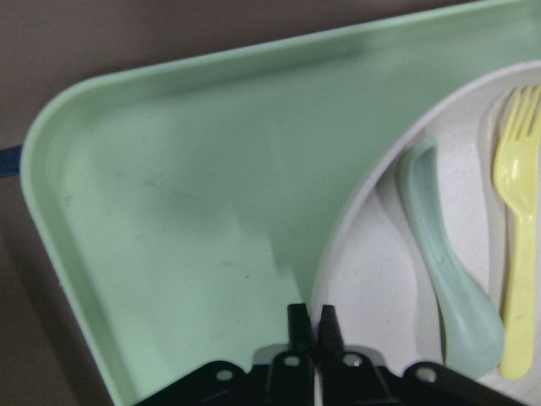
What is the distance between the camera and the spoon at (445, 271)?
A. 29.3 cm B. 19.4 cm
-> B
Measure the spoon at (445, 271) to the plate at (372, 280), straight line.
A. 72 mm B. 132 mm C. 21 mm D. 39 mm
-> D
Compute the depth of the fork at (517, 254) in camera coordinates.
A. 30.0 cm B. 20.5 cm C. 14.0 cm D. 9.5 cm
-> B
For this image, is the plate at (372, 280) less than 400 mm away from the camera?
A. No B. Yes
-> B
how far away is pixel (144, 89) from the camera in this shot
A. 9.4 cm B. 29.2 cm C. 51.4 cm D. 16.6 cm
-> D
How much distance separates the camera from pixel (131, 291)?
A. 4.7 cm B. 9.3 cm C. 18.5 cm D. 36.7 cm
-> C
